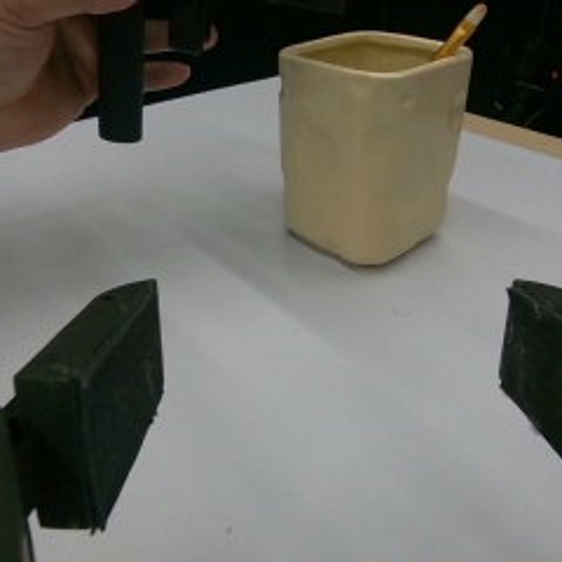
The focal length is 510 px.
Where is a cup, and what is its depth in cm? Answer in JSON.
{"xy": [371, 99], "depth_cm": 23.0}
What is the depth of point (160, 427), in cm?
20.5
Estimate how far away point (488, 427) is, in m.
0.201
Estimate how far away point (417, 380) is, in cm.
22.2
